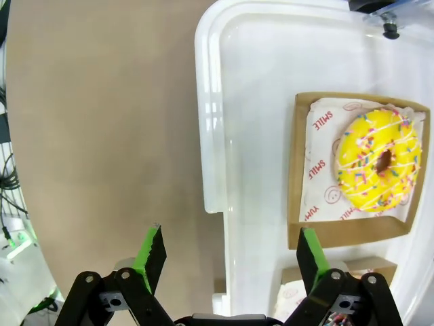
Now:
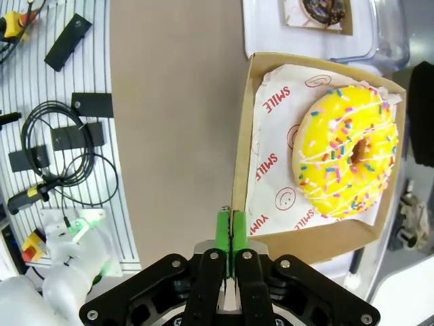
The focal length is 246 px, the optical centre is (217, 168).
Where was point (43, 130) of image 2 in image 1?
out of view
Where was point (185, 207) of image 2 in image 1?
[105, 240]
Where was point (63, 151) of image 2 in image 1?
[1, 144]
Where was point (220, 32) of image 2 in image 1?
out of view
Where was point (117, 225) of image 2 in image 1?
hidden
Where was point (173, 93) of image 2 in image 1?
[72, 37]
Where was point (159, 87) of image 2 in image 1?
[55, 32]
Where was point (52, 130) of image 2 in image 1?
out of view
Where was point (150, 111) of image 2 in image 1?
[42, 73]
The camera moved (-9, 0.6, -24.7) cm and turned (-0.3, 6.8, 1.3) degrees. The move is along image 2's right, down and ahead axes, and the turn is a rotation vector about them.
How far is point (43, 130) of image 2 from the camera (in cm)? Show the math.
Match in image 1: out of view, so can't triangulate
Depth by eye ≈ 54.0 cm
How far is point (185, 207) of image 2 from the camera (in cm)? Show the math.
Match in image 1: (105, 240)
Lens distortion: too large to triangulate
Depth by eye ≈ 48.1 cm
